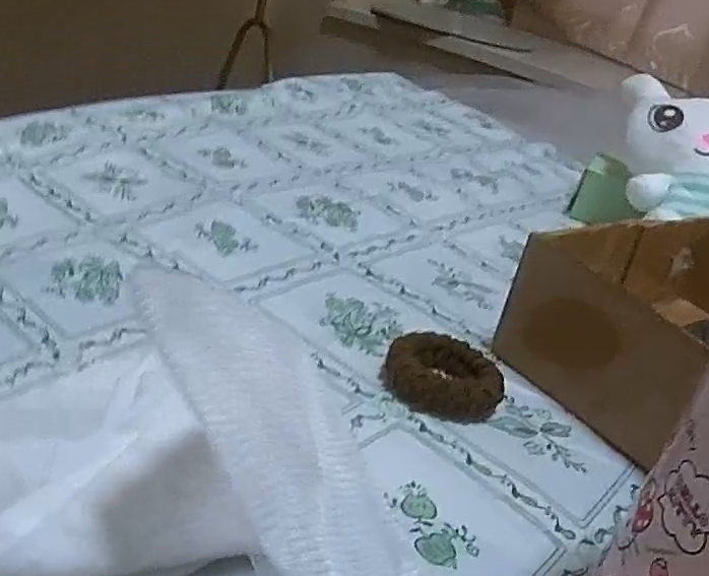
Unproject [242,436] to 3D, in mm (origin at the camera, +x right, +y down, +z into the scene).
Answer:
(-22, 28, 143)

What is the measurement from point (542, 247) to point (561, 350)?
47 mm

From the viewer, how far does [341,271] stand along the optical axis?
15.93 inches

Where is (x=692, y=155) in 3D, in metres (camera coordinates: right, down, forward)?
(0.239, -0.106, 0.507)

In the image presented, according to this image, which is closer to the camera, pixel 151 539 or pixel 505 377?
pixel 151 539

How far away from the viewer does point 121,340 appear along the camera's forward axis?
0.309m

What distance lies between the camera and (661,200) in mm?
511

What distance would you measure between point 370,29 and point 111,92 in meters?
0.598

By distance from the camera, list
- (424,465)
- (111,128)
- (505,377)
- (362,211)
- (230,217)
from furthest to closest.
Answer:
(111,128) → (362,211) → (230,217) → (505,377) → (424,465)

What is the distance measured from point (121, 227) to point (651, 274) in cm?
30.6

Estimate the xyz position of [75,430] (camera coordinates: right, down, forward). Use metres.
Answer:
(-0.091, 0.043, 0.233)

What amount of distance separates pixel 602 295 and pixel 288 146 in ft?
1.050

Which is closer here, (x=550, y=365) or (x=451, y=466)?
(x=451, y=466)

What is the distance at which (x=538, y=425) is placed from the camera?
0.316 metres

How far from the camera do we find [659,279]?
0.445m

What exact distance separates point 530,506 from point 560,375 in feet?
0.263

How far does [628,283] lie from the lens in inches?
16.41

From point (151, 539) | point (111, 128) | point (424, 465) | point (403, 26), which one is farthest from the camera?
point (403, 26)

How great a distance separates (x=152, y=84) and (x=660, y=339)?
1475mm

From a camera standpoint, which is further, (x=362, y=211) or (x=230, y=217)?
(x=362, y=211)

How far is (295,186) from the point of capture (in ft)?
1.639

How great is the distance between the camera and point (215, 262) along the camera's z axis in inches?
15.19

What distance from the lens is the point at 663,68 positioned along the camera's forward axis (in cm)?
201.0
